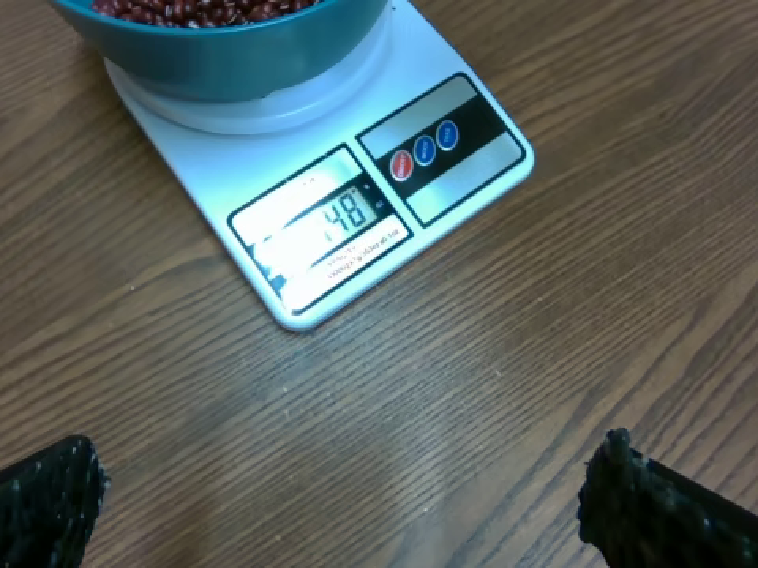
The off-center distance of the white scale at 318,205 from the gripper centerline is 0.6 inches to the left.
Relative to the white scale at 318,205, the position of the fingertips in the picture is lower.
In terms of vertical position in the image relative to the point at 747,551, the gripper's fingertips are further up.
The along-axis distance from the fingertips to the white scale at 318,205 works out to 6.3 inches.
